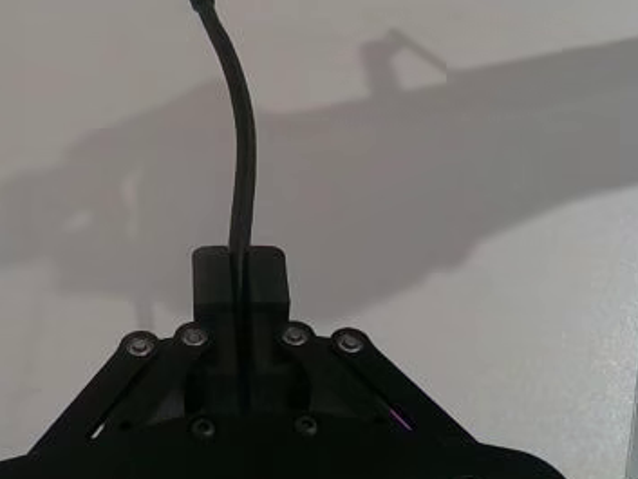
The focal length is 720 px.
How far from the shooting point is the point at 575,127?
0.28 meters

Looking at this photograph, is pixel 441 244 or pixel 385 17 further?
pixel 385 17

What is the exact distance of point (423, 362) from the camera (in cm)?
23.4

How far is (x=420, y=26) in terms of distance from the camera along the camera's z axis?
311 mm

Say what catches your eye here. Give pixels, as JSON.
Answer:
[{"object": "cable", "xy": [243, 141]}]

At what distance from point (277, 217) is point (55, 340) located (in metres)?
0.09

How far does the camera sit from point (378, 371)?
146 mm

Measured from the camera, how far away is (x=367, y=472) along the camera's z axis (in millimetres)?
108

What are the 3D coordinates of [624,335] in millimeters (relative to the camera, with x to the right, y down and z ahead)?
(92, 29, 233)

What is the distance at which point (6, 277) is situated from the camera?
26.5 centimetres

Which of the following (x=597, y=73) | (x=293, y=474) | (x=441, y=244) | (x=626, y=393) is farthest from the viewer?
(x=597, y=73)

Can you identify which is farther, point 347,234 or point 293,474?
point 347,234

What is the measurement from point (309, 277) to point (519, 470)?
0.482 ft

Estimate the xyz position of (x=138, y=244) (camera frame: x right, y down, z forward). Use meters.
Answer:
(-0.069, 0.002, 0.267)

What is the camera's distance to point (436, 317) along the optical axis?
242 mm

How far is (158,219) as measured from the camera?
27.2 centimetres

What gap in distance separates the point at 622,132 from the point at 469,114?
0.05m

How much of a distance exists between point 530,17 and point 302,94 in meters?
0.10
